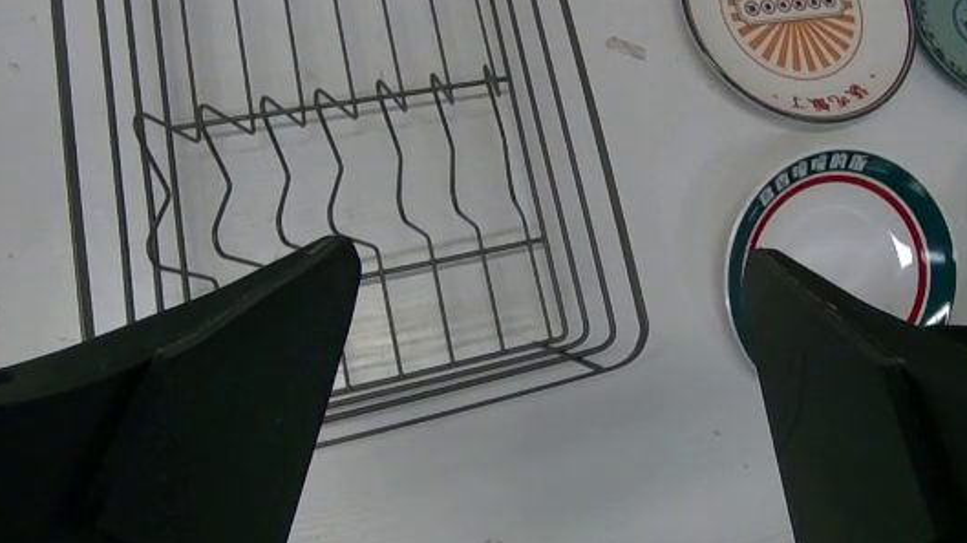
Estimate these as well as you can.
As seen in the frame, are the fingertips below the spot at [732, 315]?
No.
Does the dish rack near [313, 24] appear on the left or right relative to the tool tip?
Left.
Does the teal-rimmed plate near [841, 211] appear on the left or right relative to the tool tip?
Right.
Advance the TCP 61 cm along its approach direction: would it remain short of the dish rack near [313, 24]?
No.
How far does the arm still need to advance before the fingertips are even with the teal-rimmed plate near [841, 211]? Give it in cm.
23.6 cm.
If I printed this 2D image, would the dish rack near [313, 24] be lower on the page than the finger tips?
No.
